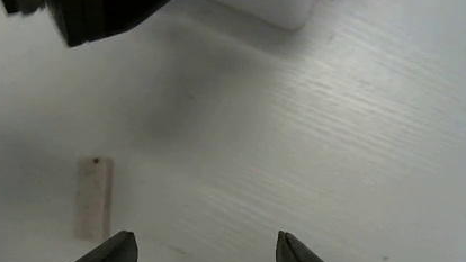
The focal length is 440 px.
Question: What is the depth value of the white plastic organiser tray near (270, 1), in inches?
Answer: 8.7

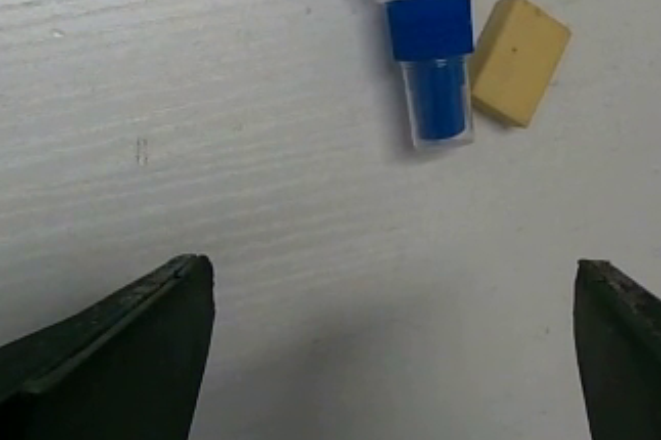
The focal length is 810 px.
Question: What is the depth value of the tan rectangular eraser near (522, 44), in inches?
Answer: 9.1

